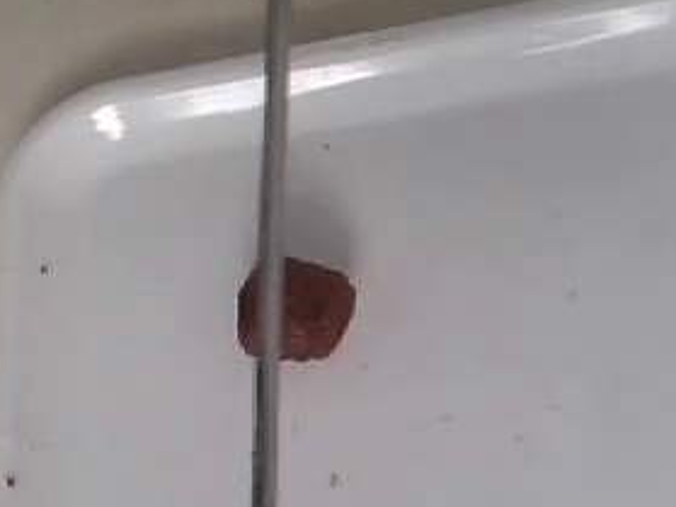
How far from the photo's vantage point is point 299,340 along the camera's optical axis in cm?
24.8

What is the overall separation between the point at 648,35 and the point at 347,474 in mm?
119

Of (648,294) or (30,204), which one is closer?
(648,294)

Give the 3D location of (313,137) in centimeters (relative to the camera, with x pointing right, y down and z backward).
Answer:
(-0.6, -2.7, -28.5)

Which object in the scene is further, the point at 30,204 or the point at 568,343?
the point at 30,204

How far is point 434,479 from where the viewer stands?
0.794 feet

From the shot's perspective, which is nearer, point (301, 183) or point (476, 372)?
point (476, 372)

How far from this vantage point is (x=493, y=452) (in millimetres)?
242

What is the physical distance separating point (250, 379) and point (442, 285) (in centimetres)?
4.6

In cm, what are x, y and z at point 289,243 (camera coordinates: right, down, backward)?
(-1.1, -0.2, -27.3)

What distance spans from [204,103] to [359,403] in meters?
0.086

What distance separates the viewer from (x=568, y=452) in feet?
0.787

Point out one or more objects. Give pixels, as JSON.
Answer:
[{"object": "skewer", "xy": [267, 204]}]

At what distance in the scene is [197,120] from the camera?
290 mm

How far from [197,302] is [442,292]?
5.5cm

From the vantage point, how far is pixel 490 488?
23.9 centimetres

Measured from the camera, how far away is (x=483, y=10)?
29.4cm

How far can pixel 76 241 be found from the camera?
0.283 meters
